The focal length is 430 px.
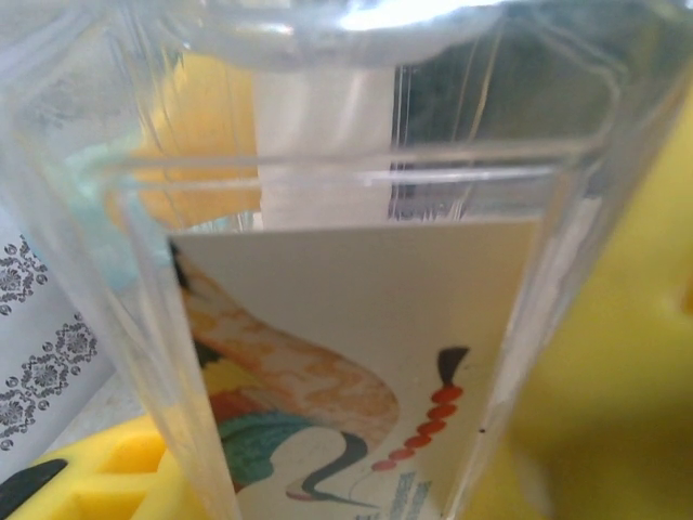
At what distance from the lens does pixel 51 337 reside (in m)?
0.609

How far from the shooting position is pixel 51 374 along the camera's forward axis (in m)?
0.606

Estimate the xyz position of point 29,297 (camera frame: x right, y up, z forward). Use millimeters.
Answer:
(-430, -47, 586)

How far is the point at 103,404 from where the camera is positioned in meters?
0.616

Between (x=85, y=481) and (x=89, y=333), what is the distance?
696 mm

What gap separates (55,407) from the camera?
1.999ft

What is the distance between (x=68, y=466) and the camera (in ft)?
0.204

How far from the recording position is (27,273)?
0.584 meters

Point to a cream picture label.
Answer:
[357,326]

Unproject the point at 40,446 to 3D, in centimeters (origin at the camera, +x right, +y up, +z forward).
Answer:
(-41.9, -25.7, 59.1)

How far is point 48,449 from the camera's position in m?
0.592

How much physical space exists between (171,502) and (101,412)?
65.9 centimetres

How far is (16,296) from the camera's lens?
1.880 feet
